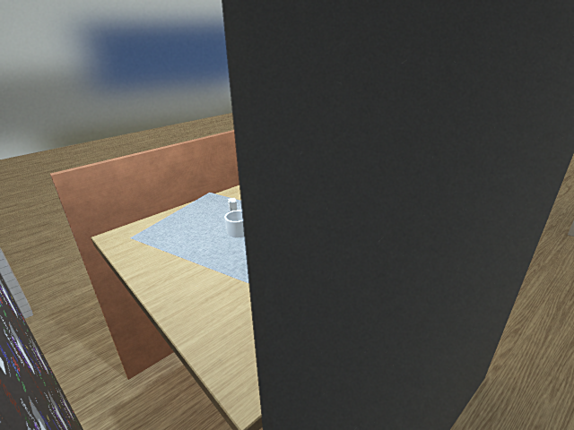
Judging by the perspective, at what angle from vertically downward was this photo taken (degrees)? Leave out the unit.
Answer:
61
